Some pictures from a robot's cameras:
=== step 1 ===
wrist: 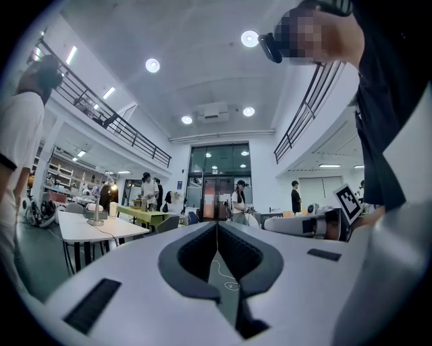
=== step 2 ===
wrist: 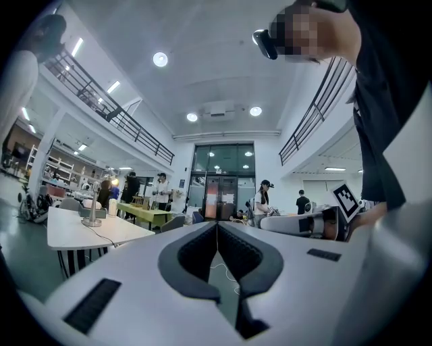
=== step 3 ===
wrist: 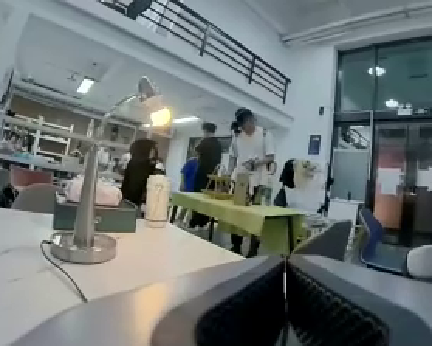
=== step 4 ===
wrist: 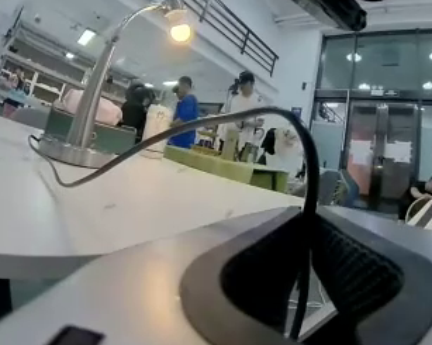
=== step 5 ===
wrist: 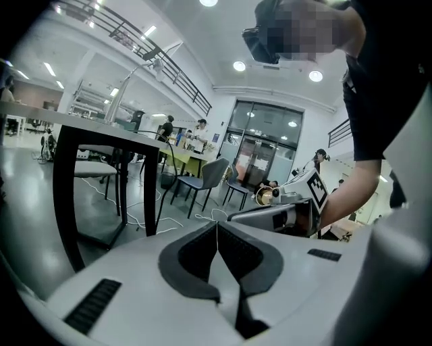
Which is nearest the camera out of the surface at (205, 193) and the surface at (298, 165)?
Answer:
the surface at (205, 193)
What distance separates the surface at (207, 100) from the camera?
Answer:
15 feet
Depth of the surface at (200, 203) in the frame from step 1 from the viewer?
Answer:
17 feet
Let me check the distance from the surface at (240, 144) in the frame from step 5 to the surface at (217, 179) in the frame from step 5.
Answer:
13 feet
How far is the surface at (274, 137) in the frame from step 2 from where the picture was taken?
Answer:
17 feet
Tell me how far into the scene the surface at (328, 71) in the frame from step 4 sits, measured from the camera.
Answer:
14 feet
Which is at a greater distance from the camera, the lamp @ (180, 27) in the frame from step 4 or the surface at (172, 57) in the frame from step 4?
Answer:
the surface at (172, 57) in the frame from step 4
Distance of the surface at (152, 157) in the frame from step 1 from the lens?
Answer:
15 feet
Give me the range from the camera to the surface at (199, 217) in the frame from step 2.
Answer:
7 feet
